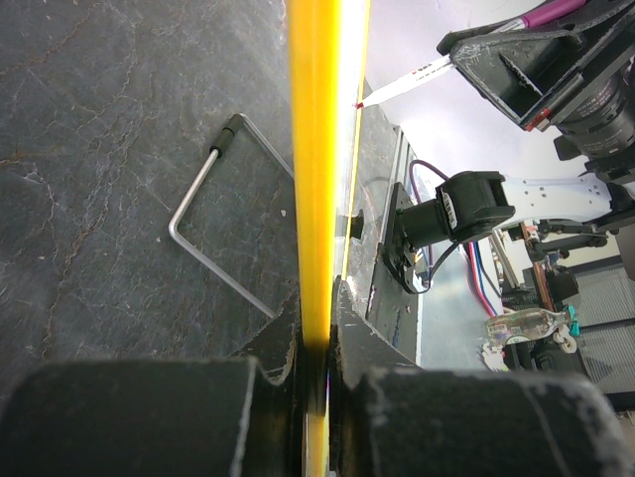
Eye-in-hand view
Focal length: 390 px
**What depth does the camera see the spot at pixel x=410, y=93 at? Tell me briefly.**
About 29.8 inches from the camera.

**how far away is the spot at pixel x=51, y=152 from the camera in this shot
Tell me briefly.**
Depth: 7.5 inches.

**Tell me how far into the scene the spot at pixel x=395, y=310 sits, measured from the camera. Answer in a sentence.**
I'd say 19.1 inches.

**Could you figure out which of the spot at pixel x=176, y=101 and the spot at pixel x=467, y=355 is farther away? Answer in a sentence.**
It's the spot at pixel x=467, y=355.

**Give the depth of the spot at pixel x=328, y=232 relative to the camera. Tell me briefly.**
Close to 2.6 inches.

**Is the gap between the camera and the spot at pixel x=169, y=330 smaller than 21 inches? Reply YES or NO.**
YES

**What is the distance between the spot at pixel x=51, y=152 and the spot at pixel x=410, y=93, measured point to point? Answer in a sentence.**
It comes to 27.0 inches.

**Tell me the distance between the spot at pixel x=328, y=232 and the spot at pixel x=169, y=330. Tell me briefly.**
About 7.1 inches, straight-line.

